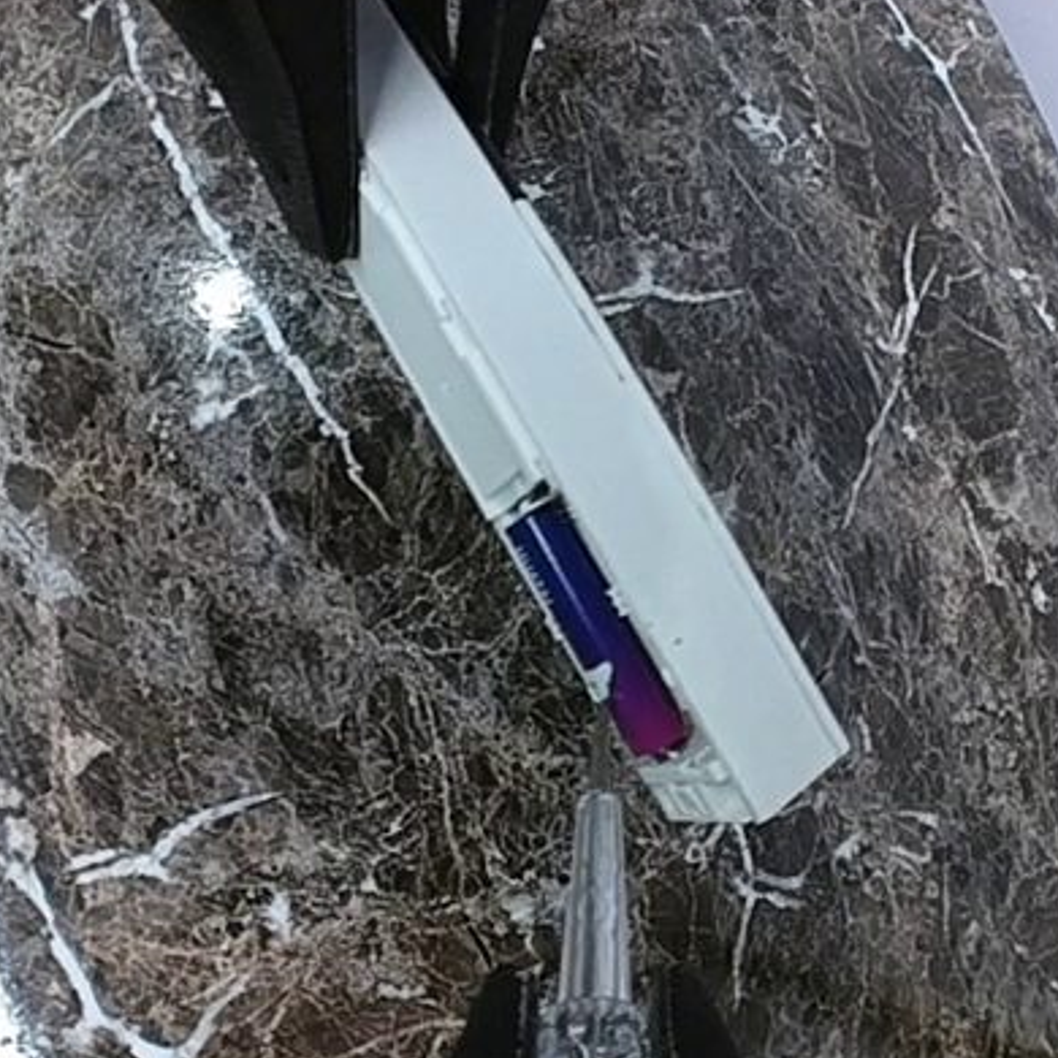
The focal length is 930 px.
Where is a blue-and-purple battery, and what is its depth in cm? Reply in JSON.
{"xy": [573, 590], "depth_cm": 14.0}
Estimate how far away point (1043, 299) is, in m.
0.464
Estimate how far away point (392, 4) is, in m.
0.140
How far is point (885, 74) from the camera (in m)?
0.451
